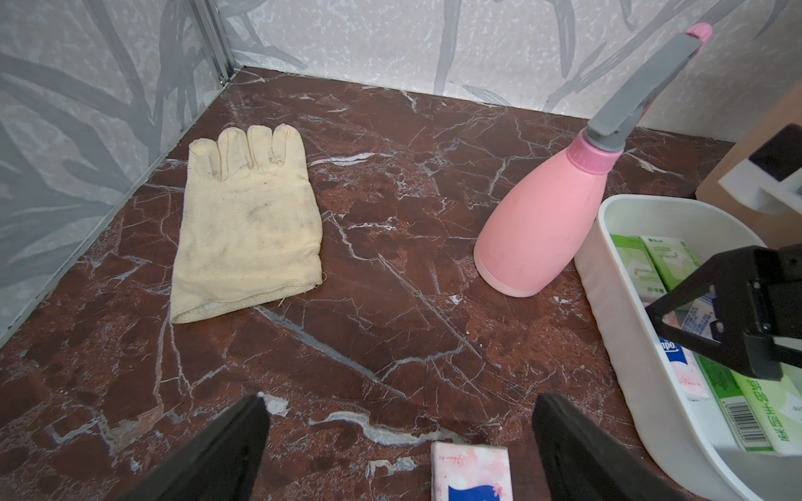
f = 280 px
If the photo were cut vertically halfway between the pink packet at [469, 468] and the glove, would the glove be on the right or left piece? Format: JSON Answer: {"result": "left"}
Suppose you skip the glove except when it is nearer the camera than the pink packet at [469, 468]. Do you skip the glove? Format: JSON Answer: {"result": "yes"}
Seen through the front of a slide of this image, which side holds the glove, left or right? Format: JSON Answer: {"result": "left"}
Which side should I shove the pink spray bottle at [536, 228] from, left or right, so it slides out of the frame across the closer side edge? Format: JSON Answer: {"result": "left"}
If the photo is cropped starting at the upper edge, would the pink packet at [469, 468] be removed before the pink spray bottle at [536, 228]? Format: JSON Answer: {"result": "no"}
